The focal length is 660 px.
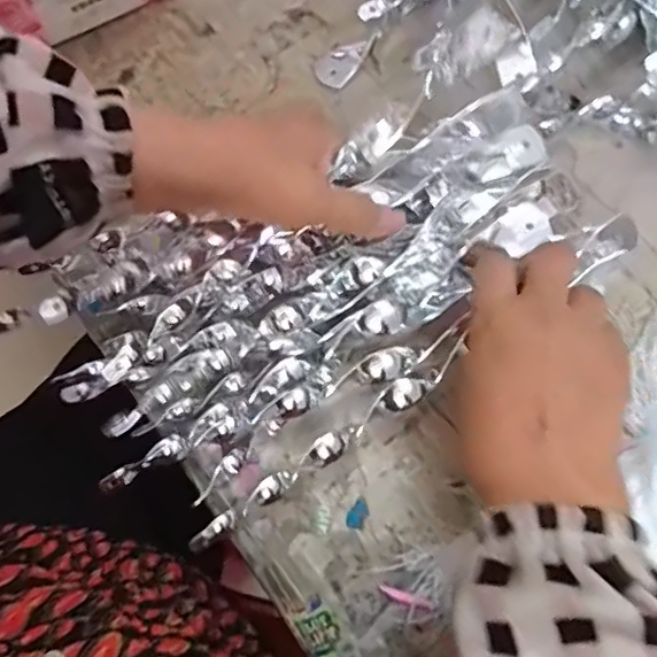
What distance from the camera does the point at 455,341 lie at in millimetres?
353

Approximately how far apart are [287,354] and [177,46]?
0.868 ft

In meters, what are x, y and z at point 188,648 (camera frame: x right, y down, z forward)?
(-0.070, 0.159, 0.324)

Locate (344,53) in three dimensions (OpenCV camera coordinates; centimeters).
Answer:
(1.0, -19.9, 47.4)

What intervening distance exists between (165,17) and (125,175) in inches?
10.35

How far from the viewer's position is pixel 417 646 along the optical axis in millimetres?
348

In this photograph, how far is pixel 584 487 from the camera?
10.74 inches

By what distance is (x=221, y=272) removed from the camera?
343mm

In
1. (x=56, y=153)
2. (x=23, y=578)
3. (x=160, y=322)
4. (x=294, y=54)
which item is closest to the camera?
(x=56, y=153)

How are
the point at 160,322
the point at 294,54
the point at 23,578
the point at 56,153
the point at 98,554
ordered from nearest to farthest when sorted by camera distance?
the point at 56,153 → the point at 23,578 → the point at 160,322 → the point at 98,554 → the point at 294,54

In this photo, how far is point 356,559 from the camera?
0.362 metres

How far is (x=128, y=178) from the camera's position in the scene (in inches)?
11.18

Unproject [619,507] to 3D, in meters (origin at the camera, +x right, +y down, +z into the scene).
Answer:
(0.117, 0.072, 0.273)

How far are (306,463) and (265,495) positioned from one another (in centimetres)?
2.8

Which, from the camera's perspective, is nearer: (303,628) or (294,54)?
(303,628)

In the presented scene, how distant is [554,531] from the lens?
0.263 meters

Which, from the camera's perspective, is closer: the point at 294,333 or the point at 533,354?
the point at 533,354

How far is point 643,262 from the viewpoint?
42.6 cm

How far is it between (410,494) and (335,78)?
11.38 inches

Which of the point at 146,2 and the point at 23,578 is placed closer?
the point at 23,578

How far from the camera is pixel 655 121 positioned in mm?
433

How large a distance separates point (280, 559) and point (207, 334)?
13.2 cm

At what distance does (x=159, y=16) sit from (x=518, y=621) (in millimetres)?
460
